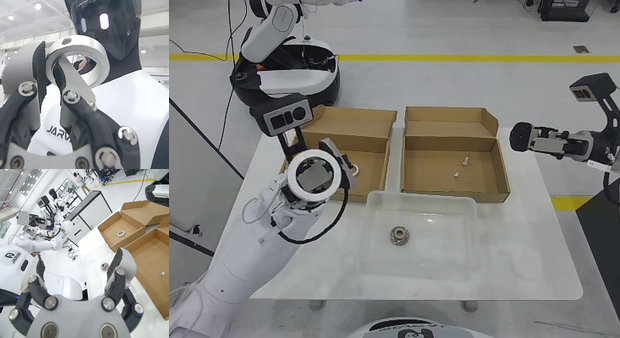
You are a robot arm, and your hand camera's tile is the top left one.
So how far away from us is the point at (105, 105) in this picture (cm)? Number only.
28.5
So how far away from us is the point at (126, 57) in this picture (cm)? Number only.
37.2
So how far away from us is the point at (17, 33) in this picture (cm)? Number only.
698.7
So how far away from us is the point at (168, 109) in this picture (cm)? Number only.
27.4
